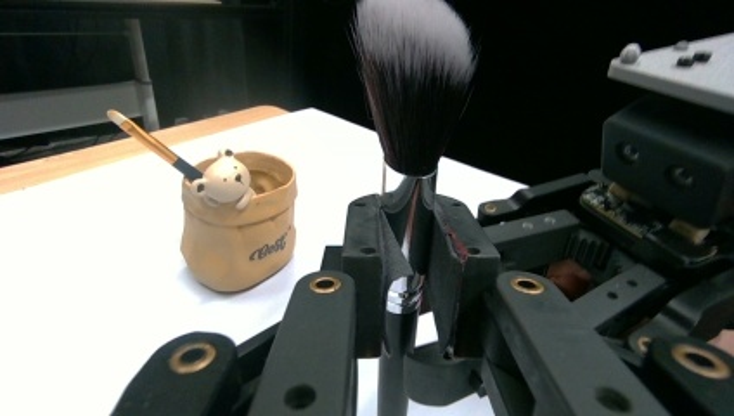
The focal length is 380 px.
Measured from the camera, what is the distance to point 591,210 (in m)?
0.159

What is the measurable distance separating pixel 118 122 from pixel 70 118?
1.594m

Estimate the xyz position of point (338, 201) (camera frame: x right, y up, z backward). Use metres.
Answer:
(-0.031, 0.007, -0.393)

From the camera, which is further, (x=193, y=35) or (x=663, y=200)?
(x=193, y=35)

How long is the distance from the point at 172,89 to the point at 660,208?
1988 millimetres

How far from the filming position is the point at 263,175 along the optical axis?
0.968ft

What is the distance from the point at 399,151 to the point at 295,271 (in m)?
0.238

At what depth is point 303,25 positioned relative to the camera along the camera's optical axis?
1326 millimetres

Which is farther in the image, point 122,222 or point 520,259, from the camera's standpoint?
point 122,222

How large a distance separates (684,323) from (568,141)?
0.875 metres

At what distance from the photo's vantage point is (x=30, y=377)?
205 millimetres

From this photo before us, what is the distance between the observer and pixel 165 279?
0.903 feet

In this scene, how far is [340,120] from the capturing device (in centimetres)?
59.1

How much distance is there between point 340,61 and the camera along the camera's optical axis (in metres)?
1.280

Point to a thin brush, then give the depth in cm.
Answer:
(153, 144), 22.8 cm

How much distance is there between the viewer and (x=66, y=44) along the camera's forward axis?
1.327 m

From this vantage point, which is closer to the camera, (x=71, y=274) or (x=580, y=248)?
(x=580, y=248)

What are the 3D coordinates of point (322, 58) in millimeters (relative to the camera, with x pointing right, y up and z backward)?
(-158, 530, -1321)
